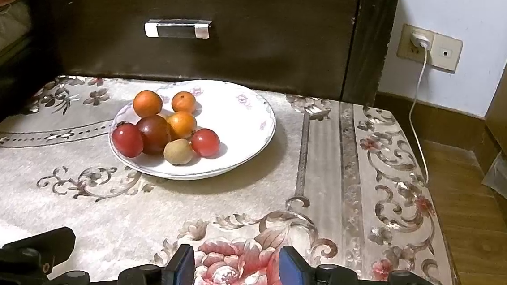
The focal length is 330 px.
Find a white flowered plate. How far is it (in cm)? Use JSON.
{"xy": [239, 114], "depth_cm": 38.8}
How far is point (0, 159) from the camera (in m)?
0.345
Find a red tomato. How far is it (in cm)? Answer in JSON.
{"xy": [204, 142], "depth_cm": 33.1}
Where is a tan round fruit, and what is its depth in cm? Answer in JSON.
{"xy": [179, 153], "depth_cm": 32.2}
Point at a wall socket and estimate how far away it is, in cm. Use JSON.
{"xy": [445, 51], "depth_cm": 66.7}
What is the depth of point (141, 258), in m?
0.258
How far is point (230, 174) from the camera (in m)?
0.332
